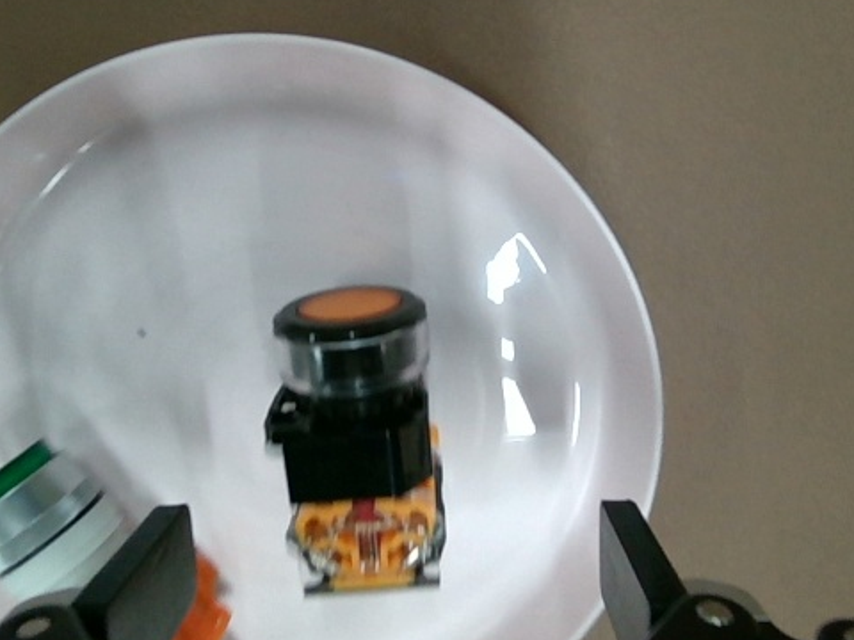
Relative to the camera, the white plate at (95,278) sits at a depth of 16.9cm.
Lining my fingers up with the white plate takes a sideways move of 7.5cm to the left.
